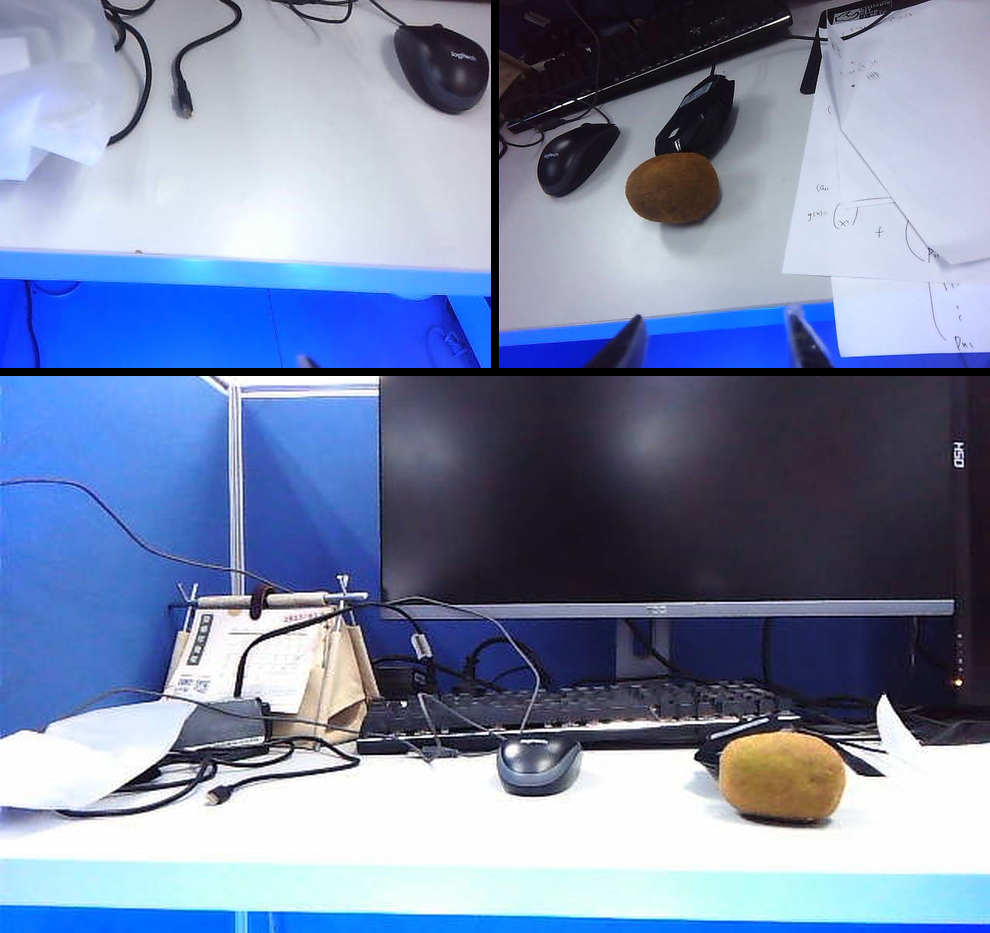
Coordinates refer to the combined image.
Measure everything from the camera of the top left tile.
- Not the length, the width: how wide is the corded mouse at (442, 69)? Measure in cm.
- 6.0 centimetres
